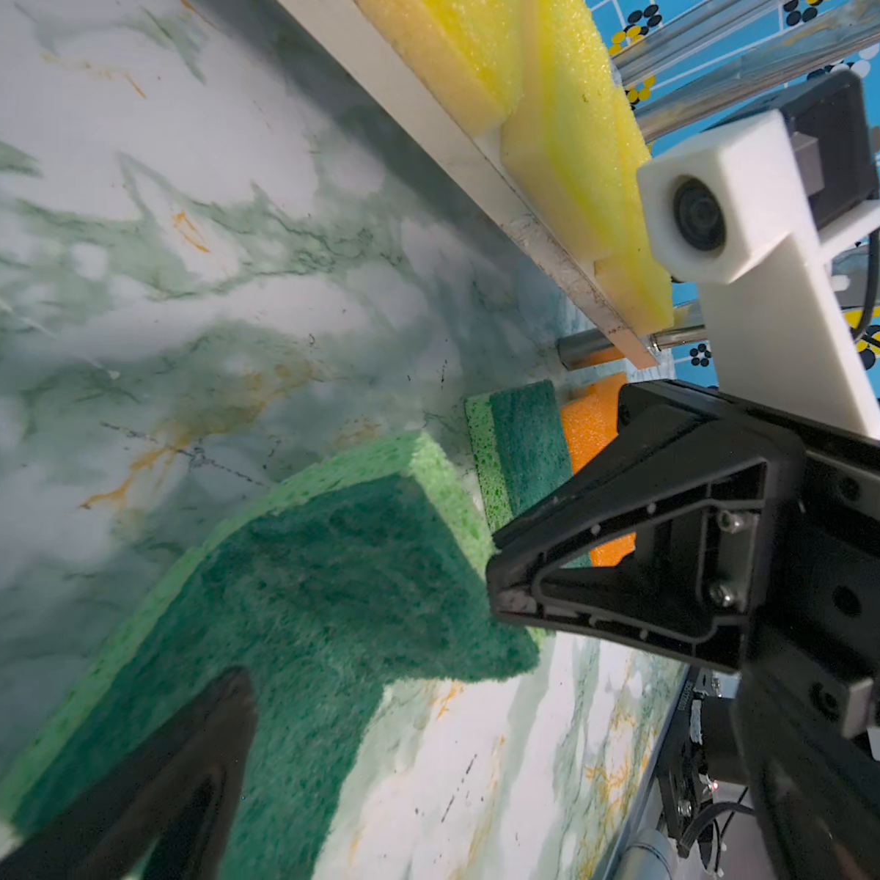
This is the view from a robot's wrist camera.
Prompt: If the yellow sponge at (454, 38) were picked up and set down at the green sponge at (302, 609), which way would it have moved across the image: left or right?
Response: left

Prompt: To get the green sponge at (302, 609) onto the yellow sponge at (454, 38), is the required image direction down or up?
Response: up

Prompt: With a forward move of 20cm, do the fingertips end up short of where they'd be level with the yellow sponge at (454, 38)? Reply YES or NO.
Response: NO

